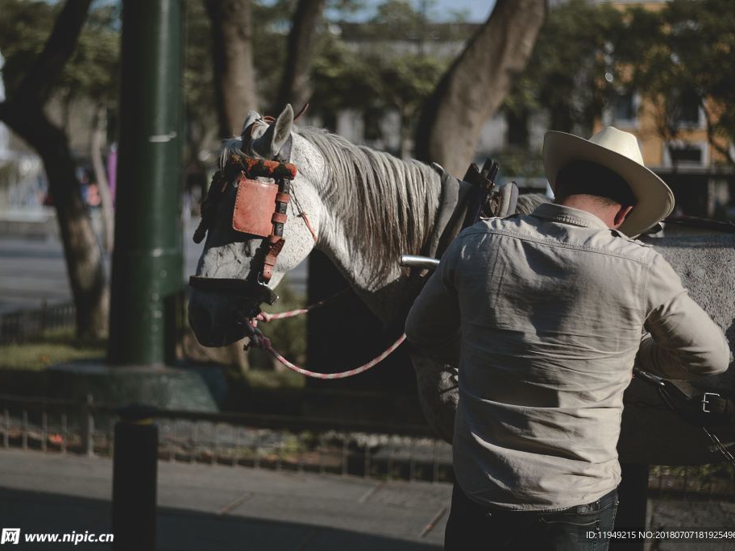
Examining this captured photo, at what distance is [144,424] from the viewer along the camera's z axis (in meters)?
3.85

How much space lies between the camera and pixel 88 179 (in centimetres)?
3607

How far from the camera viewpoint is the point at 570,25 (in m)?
29.7

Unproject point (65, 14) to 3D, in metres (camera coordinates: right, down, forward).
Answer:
(-3.15, -2.72, 8.96)

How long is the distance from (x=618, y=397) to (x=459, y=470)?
18.7 inches

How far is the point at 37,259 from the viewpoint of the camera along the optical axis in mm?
22249

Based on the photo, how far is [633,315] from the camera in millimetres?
2212

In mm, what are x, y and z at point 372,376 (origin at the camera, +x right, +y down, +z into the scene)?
(40, 777, 6634)

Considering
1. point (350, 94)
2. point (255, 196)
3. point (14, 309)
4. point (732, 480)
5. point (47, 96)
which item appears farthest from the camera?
point (350, 94)

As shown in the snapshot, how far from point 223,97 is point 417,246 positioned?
5.34m

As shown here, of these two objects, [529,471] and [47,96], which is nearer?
[529,471]

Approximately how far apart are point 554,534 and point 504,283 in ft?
2.21

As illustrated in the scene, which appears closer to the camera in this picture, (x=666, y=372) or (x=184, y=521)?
(x=666, y=372)

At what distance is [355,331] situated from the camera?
21.8 ft

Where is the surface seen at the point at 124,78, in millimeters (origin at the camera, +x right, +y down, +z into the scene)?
(-1863, -1511, 6597)

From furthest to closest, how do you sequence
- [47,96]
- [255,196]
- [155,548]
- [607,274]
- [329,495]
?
[47,96], [329,495], [155,548], [255,196], [607,274]

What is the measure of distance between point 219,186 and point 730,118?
39.8 ft

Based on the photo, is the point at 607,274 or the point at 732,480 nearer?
the point at 607,274

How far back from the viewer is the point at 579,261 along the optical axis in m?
2.21

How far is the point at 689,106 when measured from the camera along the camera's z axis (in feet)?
73.4

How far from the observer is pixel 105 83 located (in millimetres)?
23066

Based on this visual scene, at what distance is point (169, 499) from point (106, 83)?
64.3 feet

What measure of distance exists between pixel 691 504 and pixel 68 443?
4.64 m
